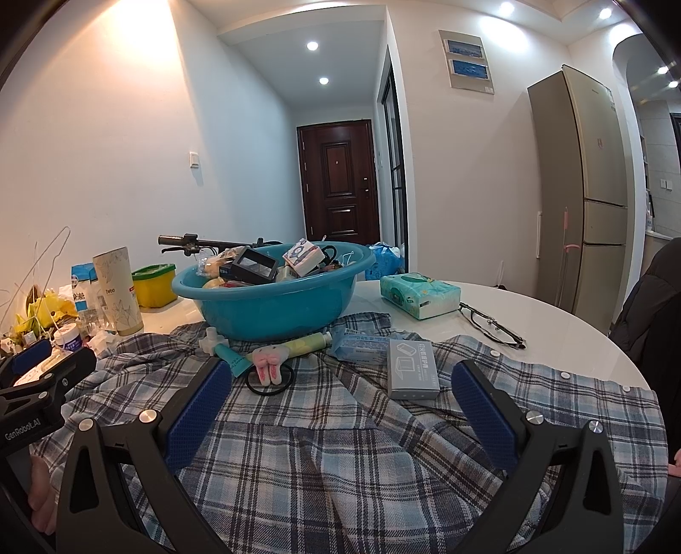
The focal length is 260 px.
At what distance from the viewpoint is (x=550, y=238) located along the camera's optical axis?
127.0 cm

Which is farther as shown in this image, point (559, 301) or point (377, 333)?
point (559, 301)

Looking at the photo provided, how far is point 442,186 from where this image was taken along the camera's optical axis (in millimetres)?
1406

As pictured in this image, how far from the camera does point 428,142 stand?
1.324m

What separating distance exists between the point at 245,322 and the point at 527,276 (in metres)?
1.898

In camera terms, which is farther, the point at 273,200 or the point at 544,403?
the point at 273,200

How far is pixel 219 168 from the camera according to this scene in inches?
60.01

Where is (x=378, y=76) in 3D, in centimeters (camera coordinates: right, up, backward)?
(42.4, 223.4, -214.8)

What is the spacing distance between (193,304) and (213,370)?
0.523 m

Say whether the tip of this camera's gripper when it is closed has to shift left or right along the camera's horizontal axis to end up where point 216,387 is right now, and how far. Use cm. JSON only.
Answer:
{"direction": "left", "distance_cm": 4.8}

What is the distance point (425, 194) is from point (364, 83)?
7.715 feet

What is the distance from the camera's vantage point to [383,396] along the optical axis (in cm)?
22.2

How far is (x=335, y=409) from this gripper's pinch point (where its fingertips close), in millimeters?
118

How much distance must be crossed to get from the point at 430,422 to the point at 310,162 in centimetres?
421.7

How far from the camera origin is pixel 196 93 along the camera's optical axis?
43.61 inches

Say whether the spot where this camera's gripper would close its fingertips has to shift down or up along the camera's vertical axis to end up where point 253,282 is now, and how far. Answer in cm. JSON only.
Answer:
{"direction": "up", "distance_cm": 3.9}

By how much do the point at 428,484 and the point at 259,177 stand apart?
254.5 cm

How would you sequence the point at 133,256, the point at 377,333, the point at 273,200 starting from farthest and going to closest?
the point at 273,200, the point at 133,256, the point at 377,333

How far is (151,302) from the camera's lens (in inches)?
20.28

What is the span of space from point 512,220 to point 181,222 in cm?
198.7

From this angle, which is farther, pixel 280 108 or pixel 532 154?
pixel 280 108

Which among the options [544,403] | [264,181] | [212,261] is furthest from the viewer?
[264,181]

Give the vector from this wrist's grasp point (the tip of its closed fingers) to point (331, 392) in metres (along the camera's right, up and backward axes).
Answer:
(-0.009, -0.071, -0.115)

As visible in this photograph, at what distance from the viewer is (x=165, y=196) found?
1026mm

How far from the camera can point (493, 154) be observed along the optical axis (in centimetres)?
129.2

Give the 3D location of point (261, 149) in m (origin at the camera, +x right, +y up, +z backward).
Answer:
(-0.769, 1.336, -2.270)

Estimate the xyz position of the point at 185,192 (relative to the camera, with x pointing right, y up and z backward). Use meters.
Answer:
(-0.834, 0.498, -1.186)
